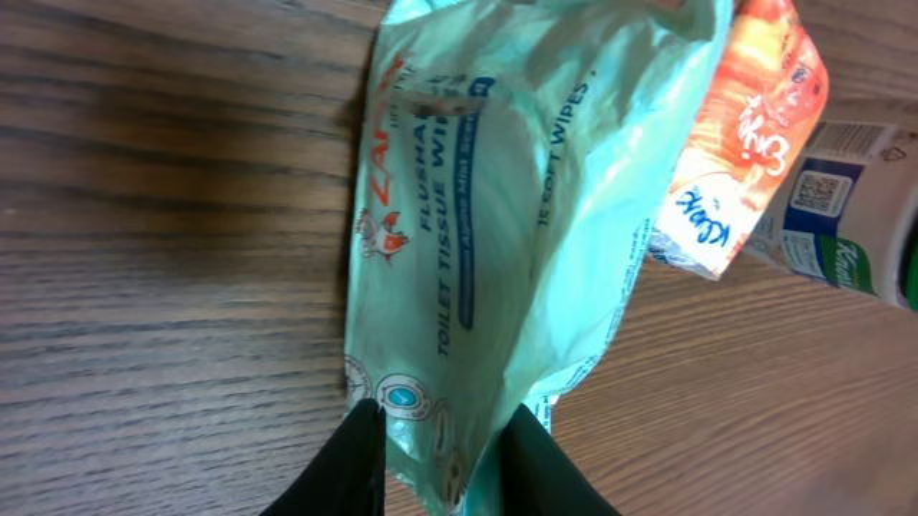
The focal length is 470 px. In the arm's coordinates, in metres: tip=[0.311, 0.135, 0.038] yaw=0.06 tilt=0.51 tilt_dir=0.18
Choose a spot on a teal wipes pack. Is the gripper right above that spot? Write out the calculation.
Teal wipes pack: at (534, 101)
Spot straight below the gripper: (454, 426)
Gap right in the image ≈ 0.017 m
Gap up in the image ≈ 0.062 m
Image right, in the arm's axes = (cos(yaw), sin(yaw)) = (cos(0.06), sin(0.06)) = (0.998, 0.060)
Image up, in the arm's axes = (-sin(yaw), cos(yaw)) = (-0.060, 0.998)
Move = gap right * image right + gap up * image up = 0.017 * (0.998, 0.060) + 0.062 * (-0.060, 0.998) = (0.013, 0.063) m
New position = tip + move = (0.311, 0.135) + (0.013, 0.063) = (0.324, 0.198) m
Length of the move = sqrt(0.013^2 + 0.063^2) = 0.064 m
Lined up (within 0.02 m)? 0.064 >= 0.02, so no
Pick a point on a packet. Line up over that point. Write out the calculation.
Packet: at (769, 86)
Spot straight below the gripper: (454, 426)
Gap right in the image ≈ 0.113 m
Gap up in the image ≈ 0.064 m
Image right, in the arm's axes = (cos(yaw), sin(yaw)) = (cos(0.06), sin(0.06)) = (0.998, 0.060)
Image up, in the arm's axes = (-sin(yaw), cos(yaw)) = (-0.060, 0.998)
Move = gap right * image right + gap up * image up = 0.113 * (0.998, 0.060) + 0.064 * (-0.060, 0.998) = (0.109, 0.071) m
New position = tip + move = (0.311, 0.135) + (0.109, 0.071) = (0.420, 0.206) m
Length of the move = sqrt(0.109^2 + 0.071^2) = 0.130 m
Lined up before moving (within 0.02 m)? 0.130 >= 0.02, so no
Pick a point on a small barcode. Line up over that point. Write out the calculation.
Small barcode: at (849, 138)
Spot straight below the gripper: (454, 426)
Gap right in the image ≈ 0.153 m
Gap up in the image ≈ 0.048 m
Image right, in the arm's axes = (cos(yaw), sin(yaw)) = (cos(0.06), sin(0.06)) = (0.998, 0.060)
Image up, in the arm's axes = (-sin(yaw), cos(yaw)) = (-0.060, 0.998)
Move = gap right * image right + gap up * image up = 0.153 * (0.998, 0.060) + 0.048 * (-0.060, 0.998) = (0.150, 0.057) m
New position = tip + move = (0.311, 0.135) + (0.150, 0.057) = (0.461, 0.192) m
Length of the move = sqrt(0.150^2 + 0.057^2) = 0.160 m
Lined up before moving (within 0.02 m)? 0.160 >= 0.02, so no
